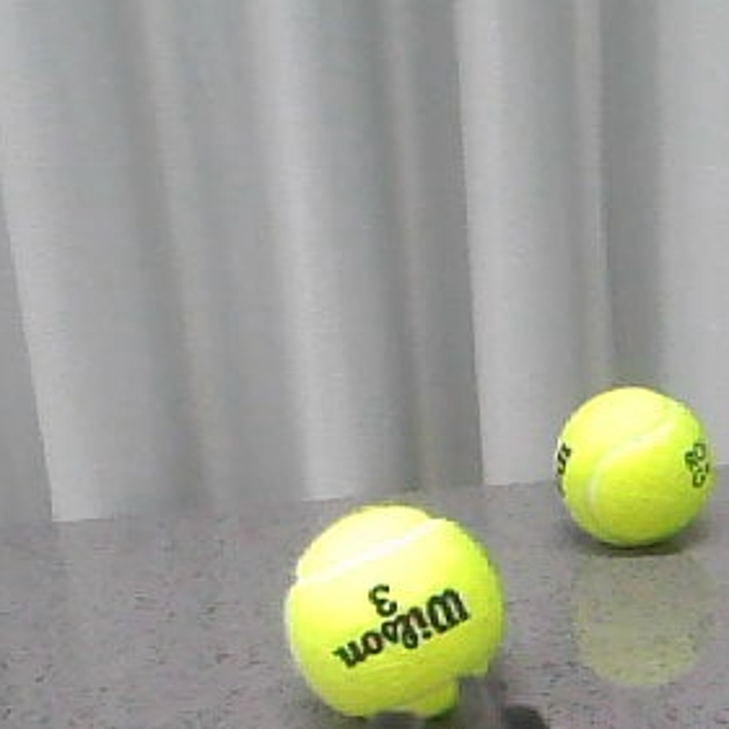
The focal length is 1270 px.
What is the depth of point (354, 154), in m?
0.641
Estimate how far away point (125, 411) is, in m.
0.677
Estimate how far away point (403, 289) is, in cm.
67.3
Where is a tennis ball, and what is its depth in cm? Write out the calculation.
Location: (398, 597)
Edges: (284, 610), (501, 610)
Apparent size = 501 - 284 = 217 px
Actual size ≈ 6.7 cm
Depth = focal length · actual size / apparent size = 1270 · 6.7 / 217 = 39.2 cm
